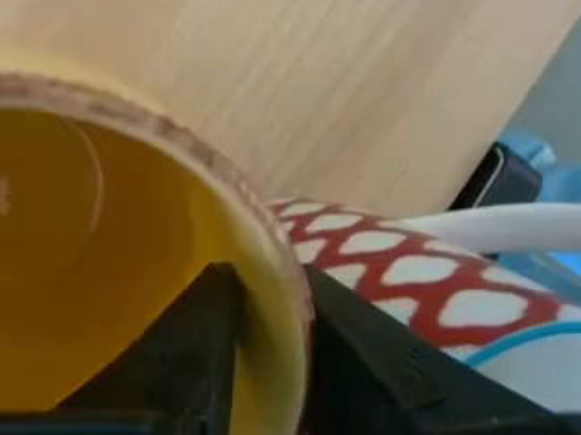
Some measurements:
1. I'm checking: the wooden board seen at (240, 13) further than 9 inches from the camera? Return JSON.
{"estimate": false}
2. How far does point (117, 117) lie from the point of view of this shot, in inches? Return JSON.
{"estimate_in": 2.6}
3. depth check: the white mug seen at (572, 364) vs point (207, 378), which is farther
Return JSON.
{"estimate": "white mug seen at (572, 364)"}
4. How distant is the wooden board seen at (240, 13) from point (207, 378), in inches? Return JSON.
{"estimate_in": 5.0}
